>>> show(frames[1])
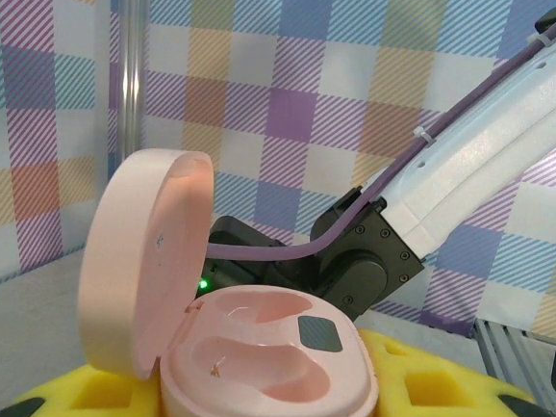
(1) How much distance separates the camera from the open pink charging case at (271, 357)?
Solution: 6.7 centimetres
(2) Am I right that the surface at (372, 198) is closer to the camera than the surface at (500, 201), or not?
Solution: yes
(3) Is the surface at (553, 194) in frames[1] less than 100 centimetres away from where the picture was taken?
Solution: yes
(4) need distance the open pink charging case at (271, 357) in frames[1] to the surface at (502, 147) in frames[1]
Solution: 23.9 centimetres
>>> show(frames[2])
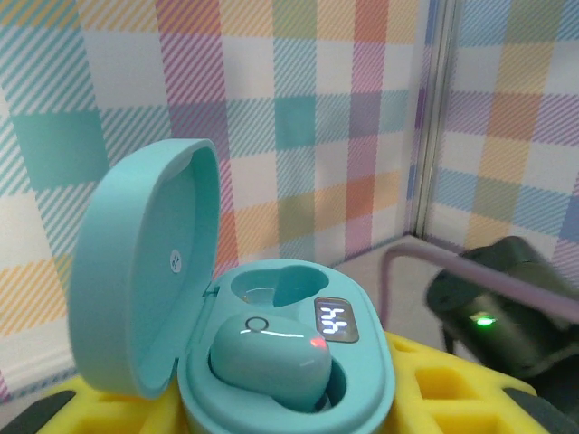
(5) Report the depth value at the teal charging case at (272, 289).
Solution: 9.7 centimetres
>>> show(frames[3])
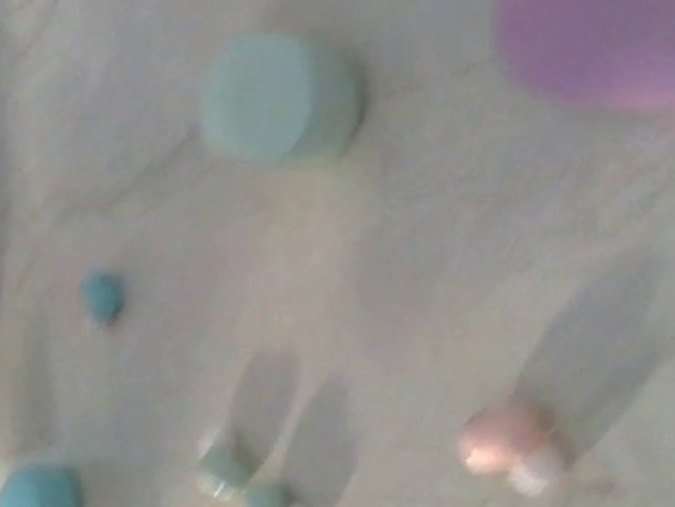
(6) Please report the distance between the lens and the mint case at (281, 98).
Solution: 26.1 centimetres
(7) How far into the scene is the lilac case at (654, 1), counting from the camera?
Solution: 17.9 centimetres
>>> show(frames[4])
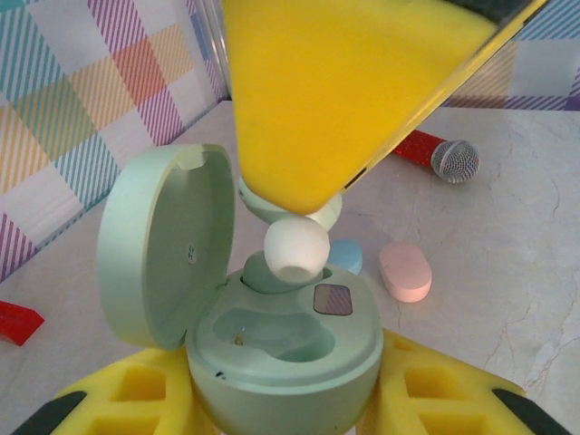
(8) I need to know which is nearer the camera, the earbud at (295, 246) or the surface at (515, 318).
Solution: the earbud at (295, 246)
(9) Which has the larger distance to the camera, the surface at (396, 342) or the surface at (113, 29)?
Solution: the surface at (113, 29)
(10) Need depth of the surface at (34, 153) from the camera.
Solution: 47.6 centimetres
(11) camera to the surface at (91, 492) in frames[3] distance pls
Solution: 38.8 centimetres
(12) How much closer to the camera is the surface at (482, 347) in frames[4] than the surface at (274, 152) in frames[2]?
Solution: 32.8 centimetres
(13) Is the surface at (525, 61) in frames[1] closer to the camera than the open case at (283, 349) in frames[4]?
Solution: no
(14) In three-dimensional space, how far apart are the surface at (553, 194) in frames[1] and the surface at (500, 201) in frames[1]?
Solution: 7.4 centimetres
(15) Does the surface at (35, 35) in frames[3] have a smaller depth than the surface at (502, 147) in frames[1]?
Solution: no
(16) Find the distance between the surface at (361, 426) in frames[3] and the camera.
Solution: 26.4 centimetres
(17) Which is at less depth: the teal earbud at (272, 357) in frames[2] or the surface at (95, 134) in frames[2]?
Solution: the teal earbud at (272, 357) in frames[2]
